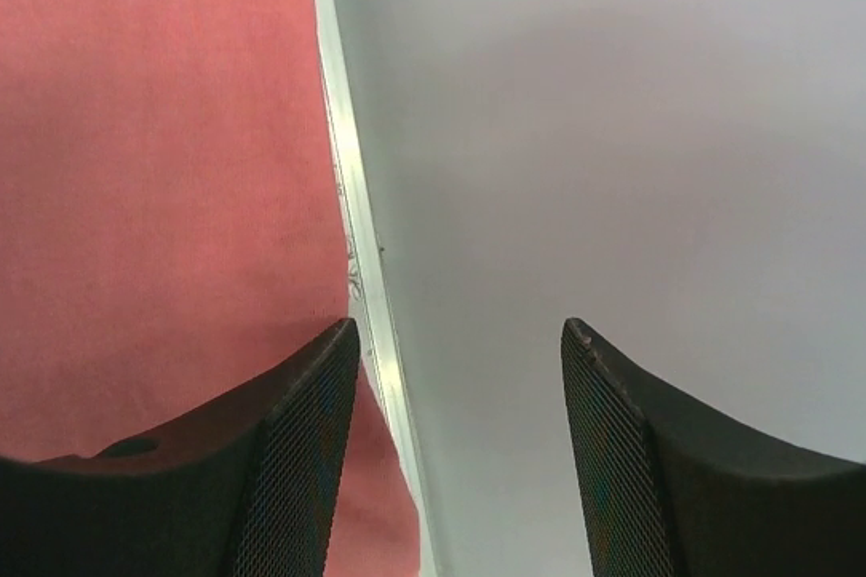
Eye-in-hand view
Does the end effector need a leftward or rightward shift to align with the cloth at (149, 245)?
left

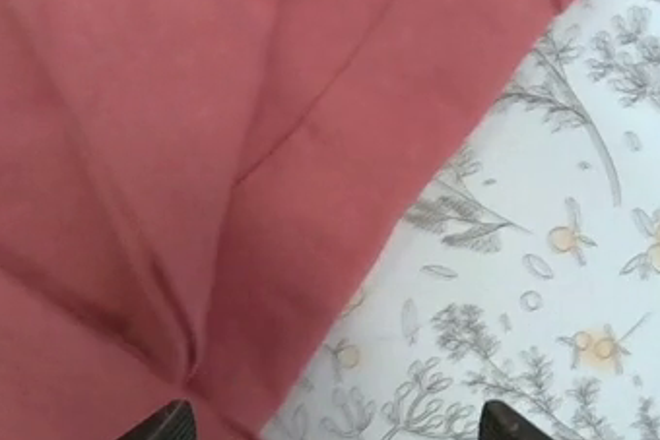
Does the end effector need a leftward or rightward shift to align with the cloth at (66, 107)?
left

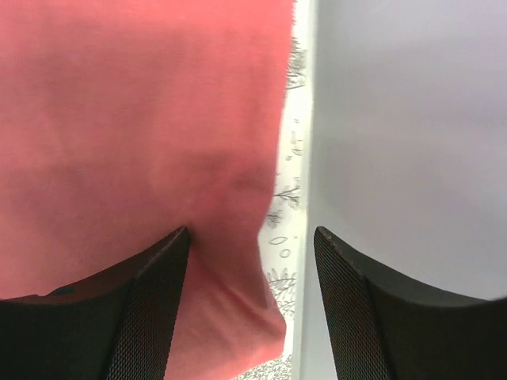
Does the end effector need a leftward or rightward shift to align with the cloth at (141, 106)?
left

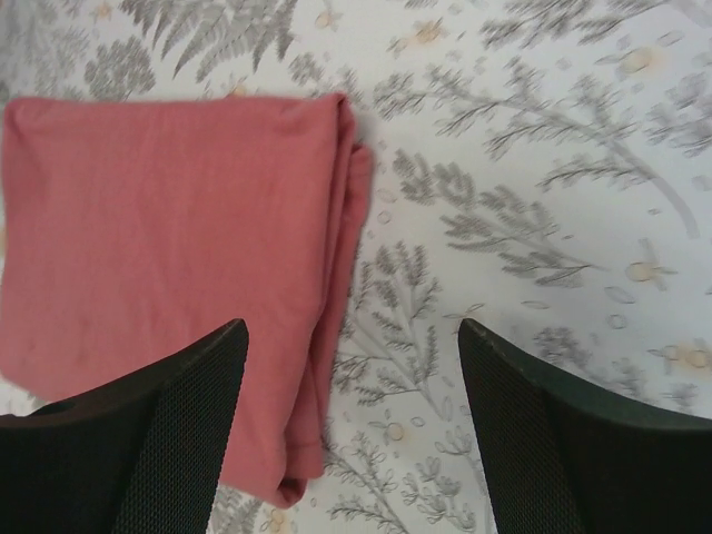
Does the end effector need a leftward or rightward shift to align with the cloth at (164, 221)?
left

